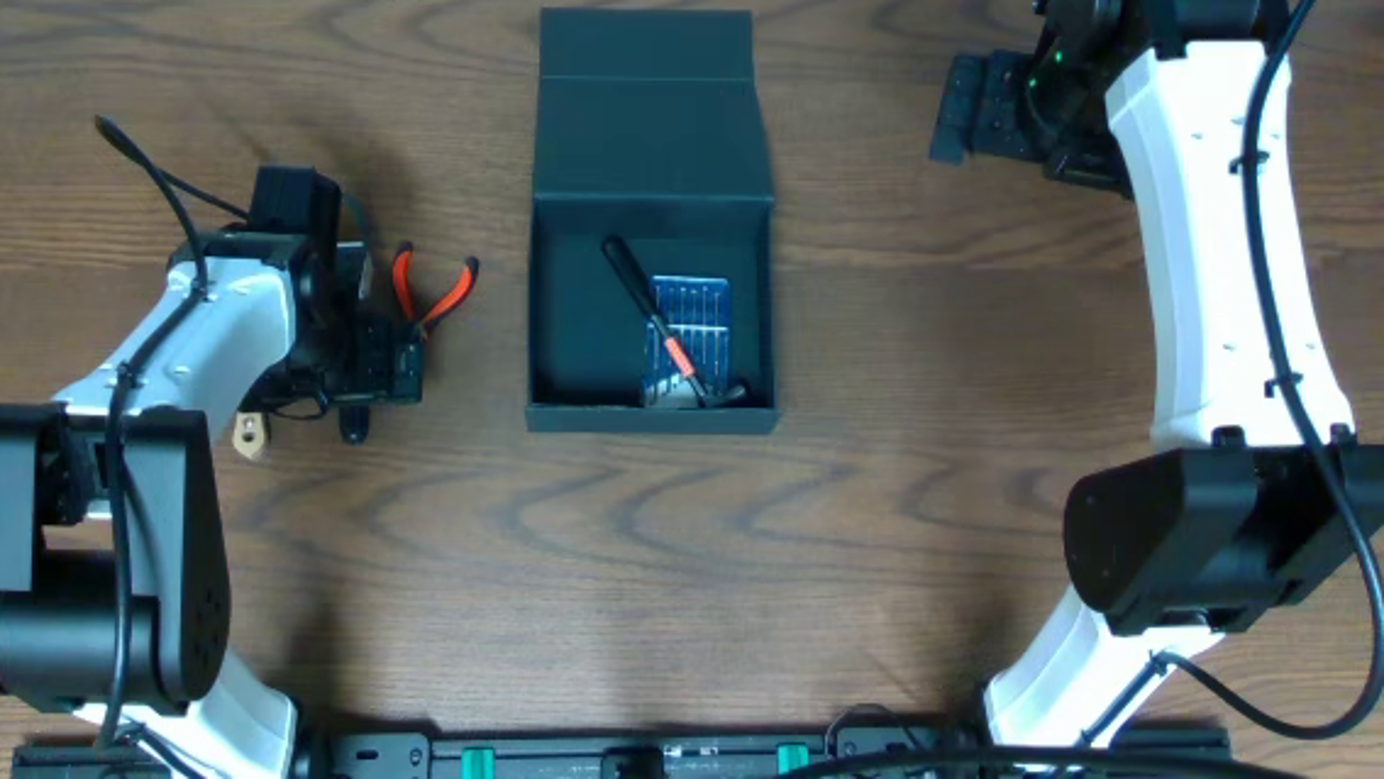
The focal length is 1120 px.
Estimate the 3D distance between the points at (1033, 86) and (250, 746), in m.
0.58
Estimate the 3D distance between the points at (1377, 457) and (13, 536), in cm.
54.9
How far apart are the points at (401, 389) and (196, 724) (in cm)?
33.1
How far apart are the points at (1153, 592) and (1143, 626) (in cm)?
3.2
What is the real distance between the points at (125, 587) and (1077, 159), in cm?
56.7
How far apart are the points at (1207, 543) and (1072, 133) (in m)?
0.26
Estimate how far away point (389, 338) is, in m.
0.83
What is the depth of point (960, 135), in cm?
70.9
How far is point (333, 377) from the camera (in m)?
0.80
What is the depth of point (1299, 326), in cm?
45.8
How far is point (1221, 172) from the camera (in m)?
0.47
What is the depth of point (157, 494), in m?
0.46
